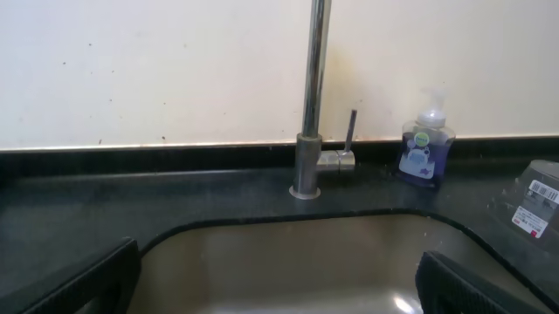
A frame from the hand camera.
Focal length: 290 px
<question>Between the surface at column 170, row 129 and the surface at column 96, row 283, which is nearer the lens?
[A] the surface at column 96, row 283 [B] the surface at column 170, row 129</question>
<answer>[A]</answer>
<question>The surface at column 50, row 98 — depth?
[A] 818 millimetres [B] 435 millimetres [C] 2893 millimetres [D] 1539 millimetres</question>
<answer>[B]</answer>
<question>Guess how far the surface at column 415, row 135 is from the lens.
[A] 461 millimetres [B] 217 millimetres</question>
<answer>[A]</answer>
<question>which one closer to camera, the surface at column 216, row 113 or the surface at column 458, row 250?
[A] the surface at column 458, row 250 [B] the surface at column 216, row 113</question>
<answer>[A]</answer>
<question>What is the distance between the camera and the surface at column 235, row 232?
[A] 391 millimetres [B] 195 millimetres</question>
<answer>[A]</answer>
